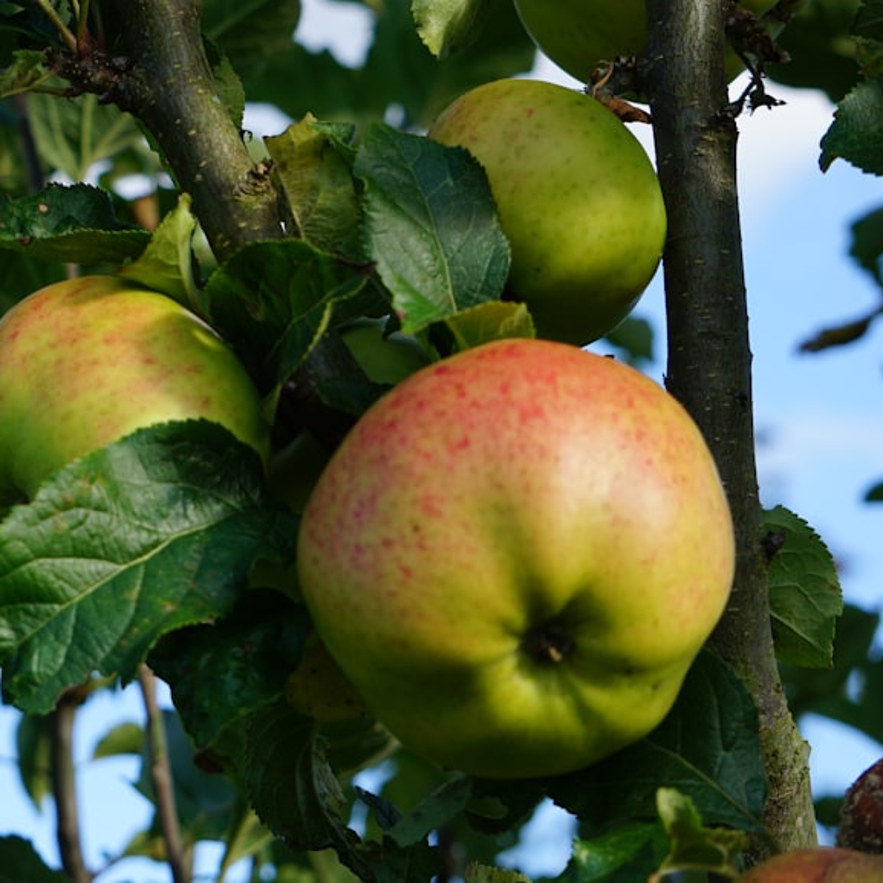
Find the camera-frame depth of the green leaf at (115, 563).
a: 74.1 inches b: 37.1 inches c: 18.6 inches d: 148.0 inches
c

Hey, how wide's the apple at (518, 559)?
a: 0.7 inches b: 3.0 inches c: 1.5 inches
b

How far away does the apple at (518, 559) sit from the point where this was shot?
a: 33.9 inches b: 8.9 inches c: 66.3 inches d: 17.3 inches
d

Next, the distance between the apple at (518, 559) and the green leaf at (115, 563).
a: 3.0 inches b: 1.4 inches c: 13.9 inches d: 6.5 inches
a

